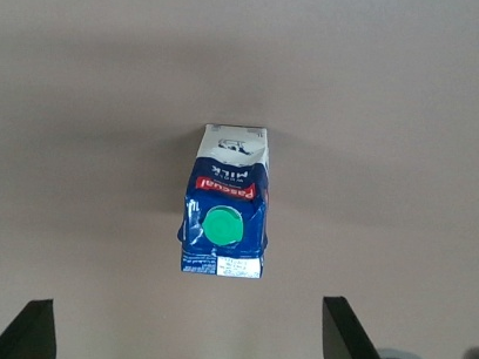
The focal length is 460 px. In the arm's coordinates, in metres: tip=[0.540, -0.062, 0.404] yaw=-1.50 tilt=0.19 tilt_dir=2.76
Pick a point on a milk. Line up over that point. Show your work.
Milk: pixel (225, 204)
Going straight down, the gripper lands at: (234, 93)
Offset right in the picture ~ 0.000 m
Offset up in the picture ~ -0.060 m
Picture right, in the arm's axes = (cos(yaw), sin(yaw)) = (cos(-1.50), sin(-1.50)) = (0.071, -0.997)
Picture up, in the arm's axes = (-sin(yaw), cos(yaw)) = (0.997, 0.071)
Move = offset right * picture right + offset up * picture up = 0.000 * (0.071, -0.997) + (-0.060) * (0.997, 0.071) = (-0.060, -0.004) m
New position = tip + move = (0.540, -0.062) + (-0.060, -0.004) = (0.480, -0.066) m
Distance to move = sqrt((-0.060)**2 + (-0.004)**2) = 0.060 m
Lined up already (within 0.02 m)? 0.060 >= 0.02, so no
